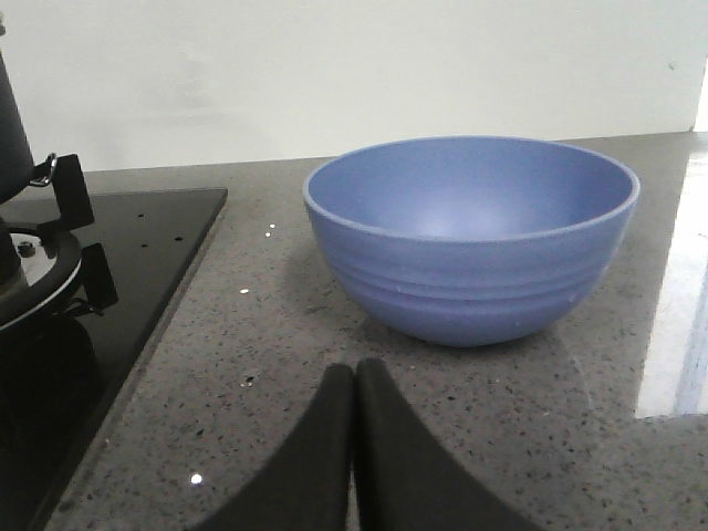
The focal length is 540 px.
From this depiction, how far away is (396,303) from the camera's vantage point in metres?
0.22

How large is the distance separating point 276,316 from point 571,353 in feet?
0.49

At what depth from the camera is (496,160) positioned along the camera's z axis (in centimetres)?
31.5

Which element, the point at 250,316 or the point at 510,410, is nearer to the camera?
the point at 510,410

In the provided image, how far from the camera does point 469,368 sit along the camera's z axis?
0.24 m

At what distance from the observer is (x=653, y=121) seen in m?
0.59

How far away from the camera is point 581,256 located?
0.656 feet

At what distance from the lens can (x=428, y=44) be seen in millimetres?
546

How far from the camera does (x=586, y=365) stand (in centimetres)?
24.2

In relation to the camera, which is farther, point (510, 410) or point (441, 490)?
point (510, 410)

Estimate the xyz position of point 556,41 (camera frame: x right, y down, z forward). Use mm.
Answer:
(201, -215, 552)

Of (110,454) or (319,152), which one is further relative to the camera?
(319,152)

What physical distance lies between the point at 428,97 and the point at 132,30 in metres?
0.30

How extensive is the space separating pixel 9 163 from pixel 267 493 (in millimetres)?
290

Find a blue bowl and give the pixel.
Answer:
(475,238)

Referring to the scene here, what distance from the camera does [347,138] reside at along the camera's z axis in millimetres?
580

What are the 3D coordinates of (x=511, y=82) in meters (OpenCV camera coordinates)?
(0.159, -0.179, 0.567)

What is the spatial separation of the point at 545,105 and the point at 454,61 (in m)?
0.11
